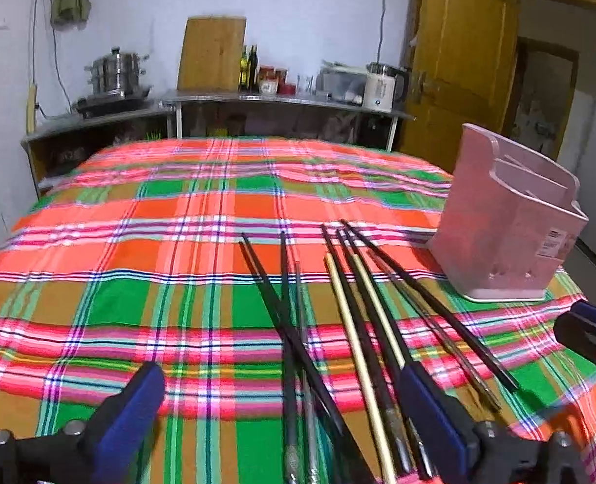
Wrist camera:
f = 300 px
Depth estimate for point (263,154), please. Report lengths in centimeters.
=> That's 50.8 cm.
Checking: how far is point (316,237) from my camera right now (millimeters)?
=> About 287 mm from the camera.
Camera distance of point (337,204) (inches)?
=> I'd estimate 13.8 in.
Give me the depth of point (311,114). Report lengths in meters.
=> 1.560 m from the camera.
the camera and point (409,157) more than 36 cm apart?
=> Yep.
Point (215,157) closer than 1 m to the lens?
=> Yep.
